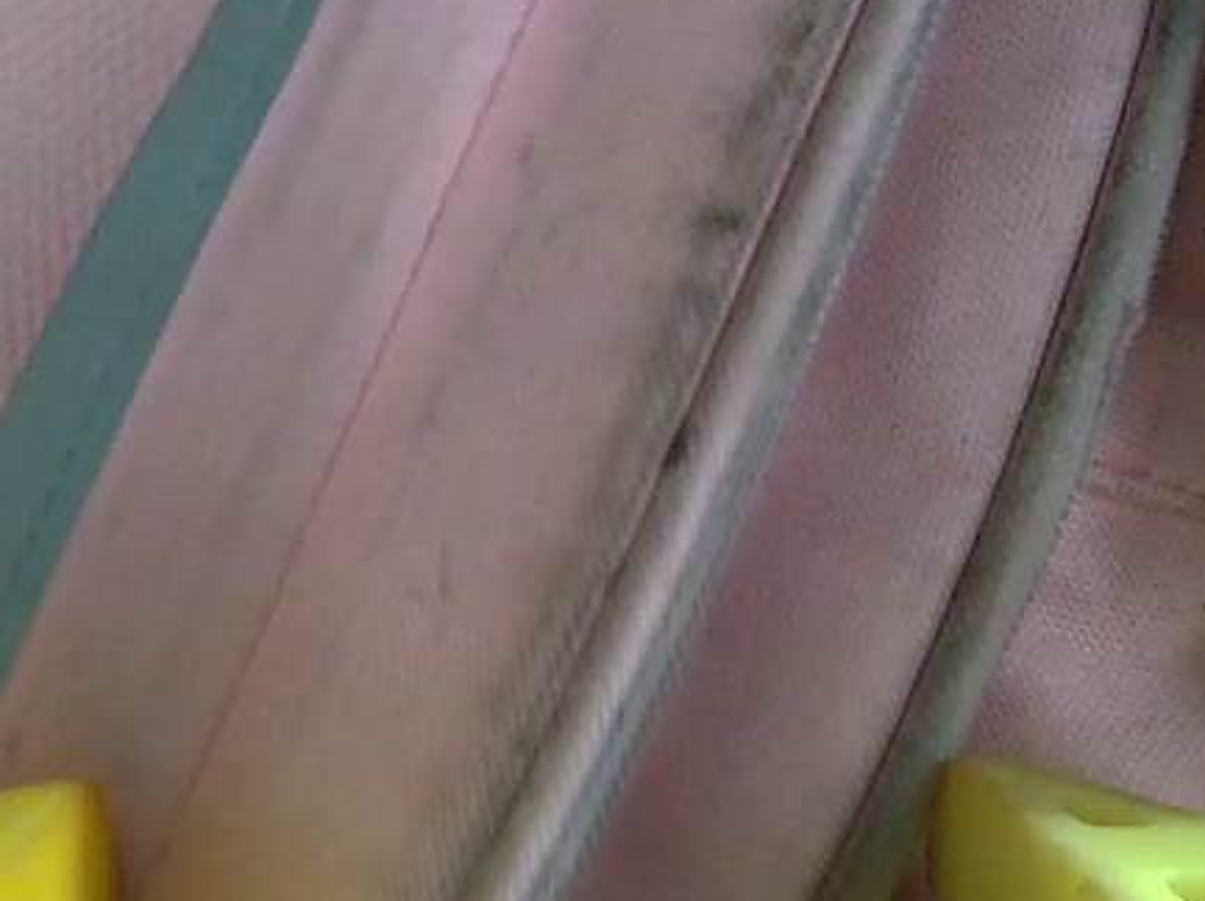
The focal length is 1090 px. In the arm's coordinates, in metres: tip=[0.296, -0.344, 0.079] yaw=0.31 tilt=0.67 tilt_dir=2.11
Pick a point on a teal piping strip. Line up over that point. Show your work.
Teal piping strip: at (40, 457)
Where the gripper would land: (520, 826)
Offset right in the image: about -0.040 m
Offset up in the image: about 0.033 m
Image right, in the arm's axes = (cos(yaw), sin(yaw)) = (cos(0.31), sin(0.31)) = (0.952, 0.305)
Image up, in the arm's axes = (-sin(yaw), cos(yaw)) = (-0.305, 0.952)
Move = offset right * image right + offset up * image up = -0.040 * (0.952, 0.305) + 0.033 * (-0.305, 0.952) = (-0.048, 0.019) m
Goal = tip + move = (0.296, -0.344) + (-0.048, 0.019) = (0.248, -0.325) m
Length of the move = sqrt((-0.048)^2 + 0.019^2) = 0.052 m
Lined up to begin with (within 0.02 m)? 0.052 >= 0.02, so no
